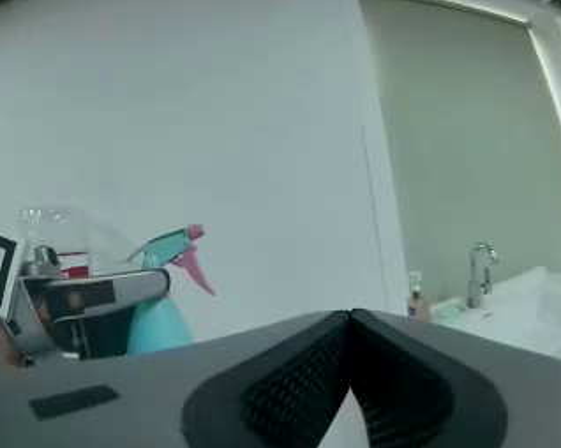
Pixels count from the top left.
Q1. How far away from the viewer does point (556, 52) sit?
A1. 104.1 centimetres

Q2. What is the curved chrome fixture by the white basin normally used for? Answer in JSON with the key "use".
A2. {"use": "running water into the sink"}

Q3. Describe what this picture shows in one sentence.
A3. Past the dark textured fingers of a gripper, a teal spray bottle with a pink trigger stands at the left against a plain pale wall, with a white sink and chrome tap at the right.

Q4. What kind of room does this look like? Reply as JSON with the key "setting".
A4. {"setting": "bathroom or washroom"}

